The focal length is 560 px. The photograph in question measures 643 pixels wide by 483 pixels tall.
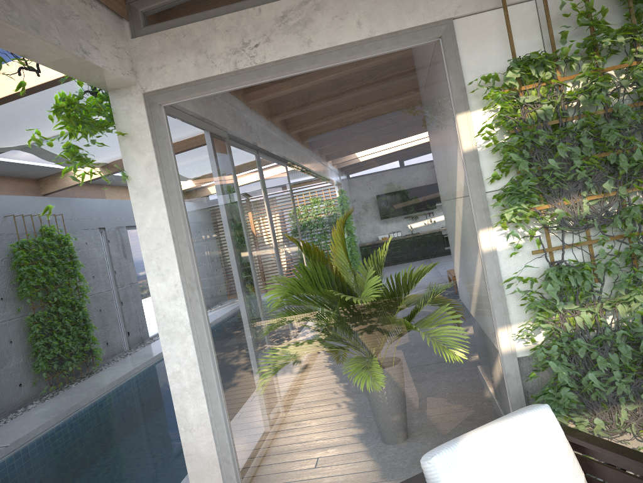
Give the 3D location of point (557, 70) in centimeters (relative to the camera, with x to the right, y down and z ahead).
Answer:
(122, -88, 288)

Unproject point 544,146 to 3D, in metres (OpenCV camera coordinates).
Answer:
(1.16, -0.49, 2.90)

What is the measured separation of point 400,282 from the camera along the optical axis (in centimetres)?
320

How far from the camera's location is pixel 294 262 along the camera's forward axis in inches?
129

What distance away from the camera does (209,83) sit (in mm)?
3240

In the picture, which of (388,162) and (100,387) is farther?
(100,387)

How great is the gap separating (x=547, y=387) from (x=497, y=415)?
37 cm

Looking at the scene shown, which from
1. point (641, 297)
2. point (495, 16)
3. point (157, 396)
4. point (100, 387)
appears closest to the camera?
point (641, 297)

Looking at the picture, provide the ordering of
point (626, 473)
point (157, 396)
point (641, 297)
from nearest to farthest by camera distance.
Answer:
point (626, 473) → point (641, 297) → point (157, 396)

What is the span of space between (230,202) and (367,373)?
50.5 inches

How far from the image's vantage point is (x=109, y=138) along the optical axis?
7656 millimetres

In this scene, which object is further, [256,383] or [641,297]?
[256,383]

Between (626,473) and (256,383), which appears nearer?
(626,473)

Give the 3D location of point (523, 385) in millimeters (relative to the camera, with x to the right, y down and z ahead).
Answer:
(1156, 826, 3190)

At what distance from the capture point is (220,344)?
336 centimetres

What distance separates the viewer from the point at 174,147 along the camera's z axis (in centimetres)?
333

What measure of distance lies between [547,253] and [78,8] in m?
2.76

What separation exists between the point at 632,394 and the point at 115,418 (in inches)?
223

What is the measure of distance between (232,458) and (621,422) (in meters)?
2.18

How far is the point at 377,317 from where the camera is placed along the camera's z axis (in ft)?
10.6

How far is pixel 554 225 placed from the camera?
10.0ft

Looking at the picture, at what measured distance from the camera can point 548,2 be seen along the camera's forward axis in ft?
9.82

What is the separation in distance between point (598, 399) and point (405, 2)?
2.36 meters
